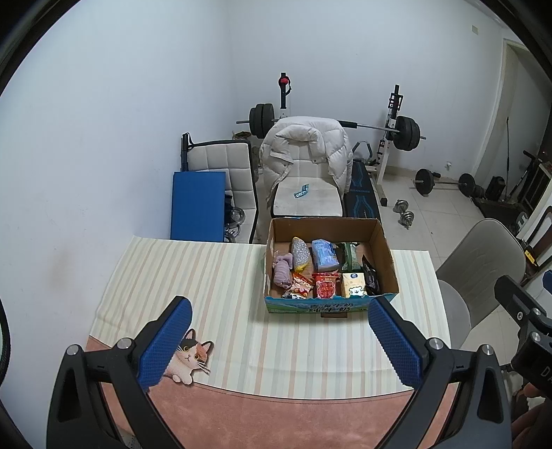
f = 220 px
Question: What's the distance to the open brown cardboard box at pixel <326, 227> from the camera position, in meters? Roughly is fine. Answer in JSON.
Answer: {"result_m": 0.65}

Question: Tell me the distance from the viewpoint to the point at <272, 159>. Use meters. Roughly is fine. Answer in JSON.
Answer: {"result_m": 1.37}

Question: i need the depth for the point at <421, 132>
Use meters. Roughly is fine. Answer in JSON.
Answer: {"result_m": 1.74}

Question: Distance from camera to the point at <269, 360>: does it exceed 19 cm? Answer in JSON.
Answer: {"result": true}

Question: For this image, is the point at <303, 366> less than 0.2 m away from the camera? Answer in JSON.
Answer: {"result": false}

